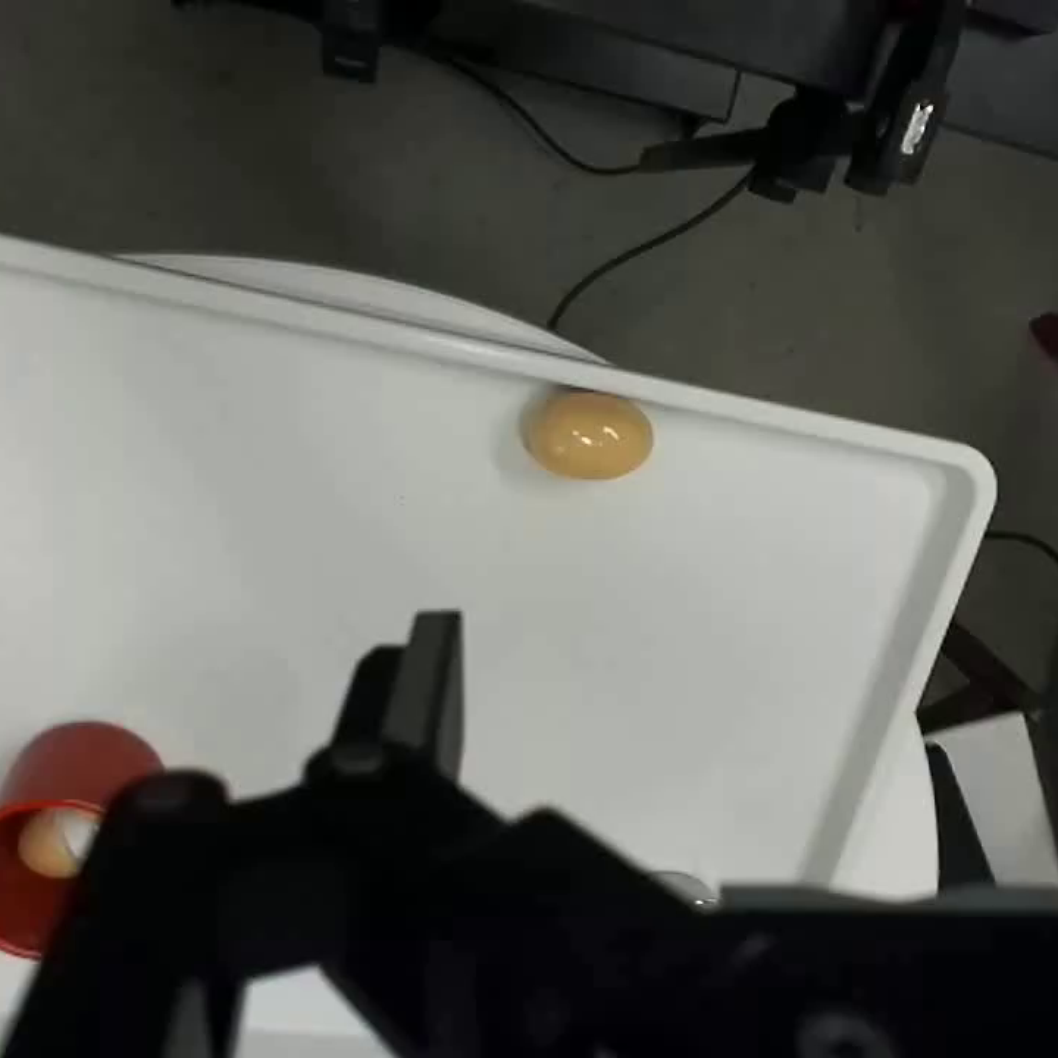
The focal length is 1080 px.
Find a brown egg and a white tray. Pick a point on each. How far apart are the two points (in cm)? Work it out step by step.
Brown egg: pixel (588, 428), depth ≈ 54.0 cm
White tray: pixel (106, 482), depth ≈ 54.7 cm
Gap across the image ≈ 24.6 cm
Depth gap = 54.7 − 54.0 = 0.7 cm
Distance = √(gap across the image² + depth gap²) = √(24.6² + 0.7²) = 24.6 cm
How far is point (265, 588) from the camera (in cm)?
58.1
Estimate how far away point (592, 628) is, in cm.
61.9
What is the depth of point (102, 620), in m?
0.573
